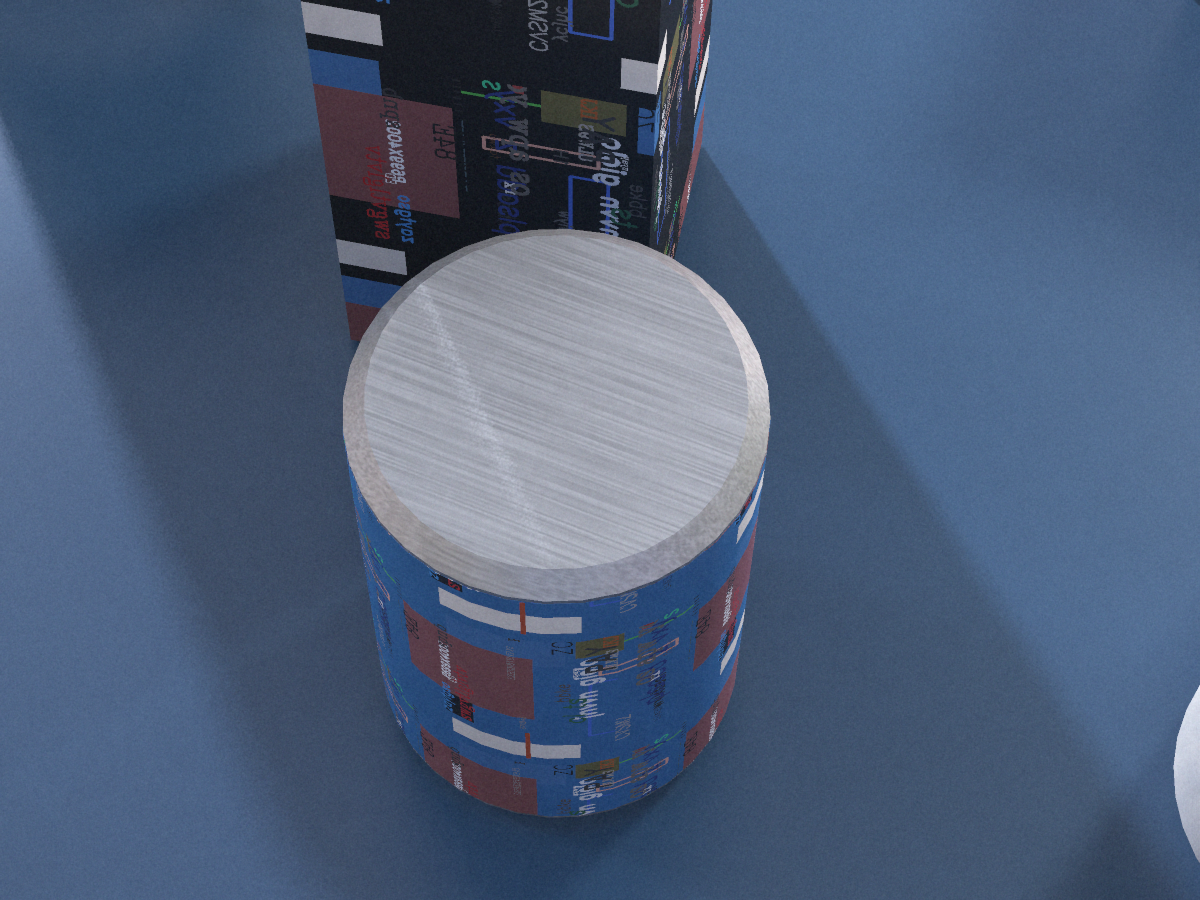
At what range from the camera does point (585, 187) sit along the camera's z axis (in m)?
0.499

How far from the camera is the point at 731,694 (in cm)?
53.2

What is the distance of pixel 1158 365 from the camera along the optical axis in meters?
0.571

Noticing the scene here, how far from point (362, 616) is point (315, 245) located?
9.4 cm

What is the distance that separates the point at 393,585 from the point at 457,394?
1.47 inches

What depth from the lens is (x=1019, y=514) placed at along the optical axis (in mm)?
553

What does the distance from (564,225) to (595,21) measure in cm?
6.7

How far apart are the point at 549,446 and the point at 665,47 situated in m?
0.083

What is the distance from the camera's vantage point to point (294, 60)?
0.609 metres

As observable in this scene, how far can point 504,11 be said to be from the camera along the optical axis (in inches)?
17.96

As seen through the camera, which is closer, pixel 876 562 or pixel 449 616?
pixel 449 616

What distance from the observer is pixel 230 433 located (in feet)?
1.839

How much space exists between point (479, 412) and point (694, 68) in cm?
13.2

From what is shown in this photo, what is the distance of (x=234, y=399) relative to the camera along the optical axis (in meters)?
0.565

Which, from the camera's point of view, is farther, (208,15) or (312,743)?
(208,15)

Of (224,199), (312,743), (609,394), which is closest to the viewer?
(609,394)

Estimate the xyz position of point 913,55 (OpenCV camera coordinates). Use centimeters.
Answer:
(7.5, -9.4, 61.2)

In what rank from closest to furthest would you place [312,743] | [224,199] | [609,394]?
[609,394]
[312,743]
[224,199]

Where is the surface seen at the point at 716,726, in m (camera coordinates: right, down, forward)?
(0.024, 0.056, 0.521)

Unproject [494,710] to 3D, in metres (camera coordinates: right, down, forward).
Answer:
(-0.019, 0.048, 0.470)

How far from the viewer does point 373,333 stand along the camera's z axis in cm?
44.7

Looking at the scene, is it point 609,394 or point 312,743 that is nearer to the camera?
point 609,394

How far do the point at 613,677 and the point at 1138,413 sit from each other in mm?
167
